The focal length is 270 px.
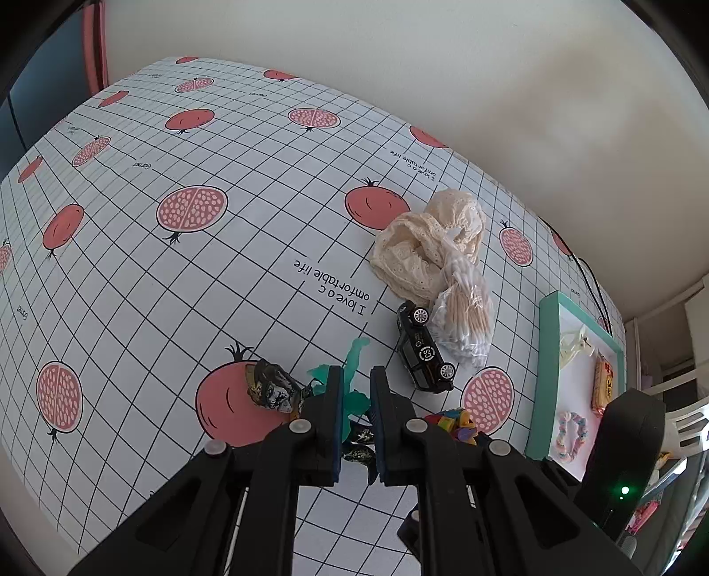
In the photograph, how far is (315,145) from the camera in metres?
0.278

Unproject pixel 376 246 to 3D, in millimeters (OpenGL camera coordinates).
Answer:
(20, 50, -229)

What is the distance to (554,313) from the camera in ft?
0.813

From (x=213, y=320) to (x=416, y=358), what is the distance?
0.147m

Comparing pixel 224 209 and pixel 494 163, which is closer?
pixel 224 209

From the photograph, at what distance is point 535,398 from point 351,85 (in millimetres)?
572

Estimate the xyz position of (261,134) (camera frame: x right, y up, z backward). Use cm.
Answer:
(-11.0, 20.4, -26.7)

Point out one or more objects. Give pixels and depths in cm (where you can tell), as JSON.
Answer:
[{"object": "teal cape", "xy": [355, 355]}, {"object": "coloured toy", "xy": [457, 423], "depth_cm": 16.7}]

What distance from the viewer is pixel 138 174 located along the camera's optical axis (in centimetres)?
20.4

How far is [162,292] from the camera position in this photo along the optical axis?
0.174 metres

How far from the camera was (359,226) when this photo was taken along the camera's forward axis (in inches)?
9.67

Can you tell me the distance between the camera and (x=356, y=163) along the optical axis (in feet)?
0.925

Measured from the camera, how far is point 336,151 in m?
0.283

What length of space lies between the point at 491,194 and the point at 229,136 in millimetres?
363

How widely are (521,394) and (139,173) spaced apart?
0.468m

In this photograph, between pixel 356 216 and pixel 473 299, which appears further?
pixel 356 216

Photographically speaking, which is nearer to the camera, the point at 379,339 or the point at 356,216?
the point at 379,339

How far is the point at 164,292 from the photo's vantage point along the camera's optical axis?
0.571ft
